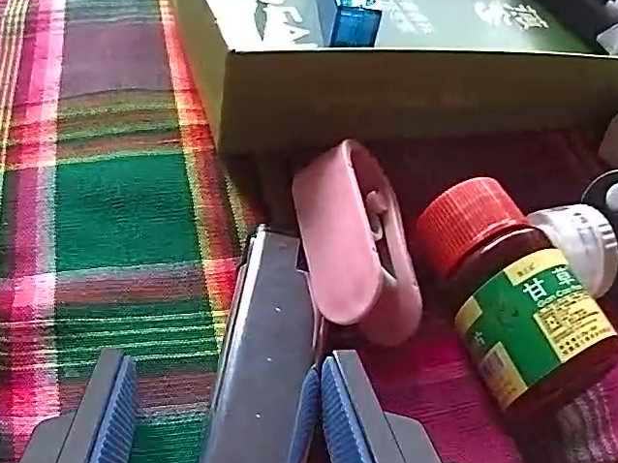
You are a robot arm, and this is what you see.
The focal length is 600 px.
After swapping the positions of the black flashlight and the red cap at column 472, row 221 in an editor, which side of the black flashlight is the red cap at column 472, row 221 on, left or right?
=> Right
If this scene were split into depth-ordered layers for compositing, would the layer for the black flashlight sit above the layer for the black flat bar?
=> No
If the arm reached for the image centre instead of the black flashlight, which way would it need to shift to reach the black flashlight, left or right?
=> Right
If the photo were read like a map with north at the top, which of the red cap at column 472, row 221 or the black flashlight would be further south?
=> The red cap
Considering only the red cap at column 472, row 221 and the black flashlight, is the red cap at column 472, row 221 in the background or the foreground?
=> The foreground
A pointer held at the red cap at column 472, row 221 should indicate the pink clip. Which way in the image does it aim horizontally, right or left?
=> Left
